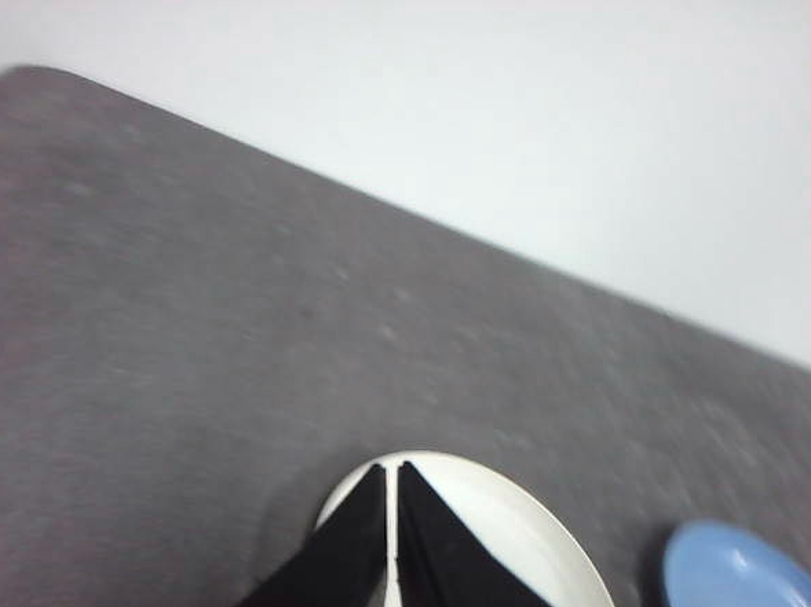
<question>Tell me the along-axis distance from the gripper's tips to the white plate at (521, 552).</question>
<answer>About 23.7 centimeters</answer>
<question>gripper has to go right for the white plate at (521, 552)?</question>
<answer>Yep</answer>
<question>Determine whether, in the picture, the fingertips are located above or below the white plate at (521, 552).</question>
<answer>Above</answer>
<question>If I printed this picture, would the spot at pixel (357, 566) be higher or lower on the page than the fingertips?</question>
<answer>Lower</answer>
